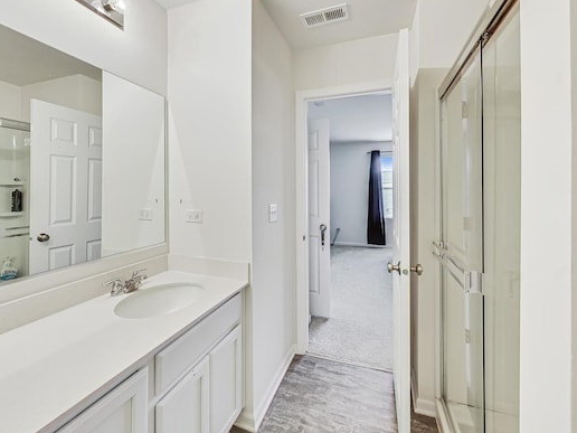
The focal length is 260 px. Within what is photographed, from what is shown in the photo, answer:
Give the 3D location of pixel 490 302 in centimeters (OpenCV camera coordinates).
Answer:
(85, 36, 109)

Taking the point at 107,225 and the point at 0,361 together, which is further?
the point at 107,225

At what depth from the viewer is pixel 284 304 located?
6.67ft

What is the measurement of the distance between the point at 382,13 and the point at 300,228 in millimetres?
1598

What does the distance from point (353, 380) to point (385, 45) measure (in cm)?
246

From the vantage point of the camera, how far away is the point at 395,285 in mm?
1673

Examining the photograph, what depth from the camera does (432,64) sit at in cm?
158

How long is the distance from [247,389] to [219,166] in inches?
51.6

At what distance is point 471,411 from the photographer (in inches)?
49.9

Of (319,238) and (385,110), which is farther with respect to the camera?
(385,110)

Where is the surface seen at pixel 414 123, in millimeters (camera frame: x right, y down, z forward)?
(839, -617, 1744)

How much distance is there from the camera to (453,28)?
154 centimetres

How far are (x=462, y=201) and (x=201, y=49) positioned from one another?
1723 mm

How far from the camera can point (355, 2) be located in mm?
1610

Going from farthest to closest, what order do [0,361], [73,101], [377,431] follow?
[377,431] → [73,101] → [0,361]

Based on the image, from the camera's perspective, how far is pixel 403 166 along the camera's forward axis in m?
1.31

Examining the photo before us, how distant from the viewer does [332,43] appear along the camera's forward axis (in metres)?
2.05

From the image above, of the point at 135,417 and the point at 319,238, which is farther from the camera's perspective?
the point at 319,238

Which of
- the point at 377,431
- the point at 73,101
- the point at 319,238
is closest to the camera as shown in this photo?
the point at 73,101

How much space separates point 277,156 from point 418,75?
1.01m

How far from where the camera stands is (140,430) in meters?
0.86

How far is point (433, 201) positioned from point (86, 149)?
1.95m

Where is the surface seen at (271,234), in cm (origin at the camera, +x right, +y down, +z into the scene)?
(-11, 12, 178)
